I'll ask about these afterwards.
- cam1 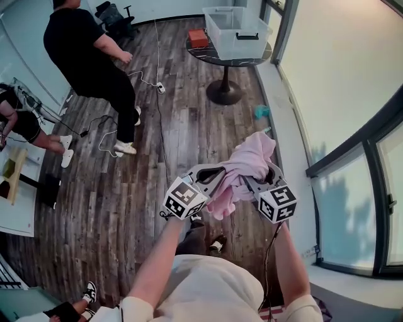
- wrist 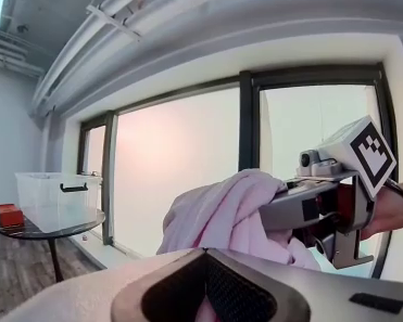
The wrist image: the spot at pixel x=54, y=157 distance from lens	237.8 centimeters
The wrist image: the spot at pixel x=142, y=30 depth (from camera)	92.6 centimeters
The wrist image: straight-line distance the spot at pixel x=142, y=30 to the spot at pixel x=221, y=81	67.5 centimeters
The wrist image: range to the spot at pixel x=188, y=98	142.6 centimeters
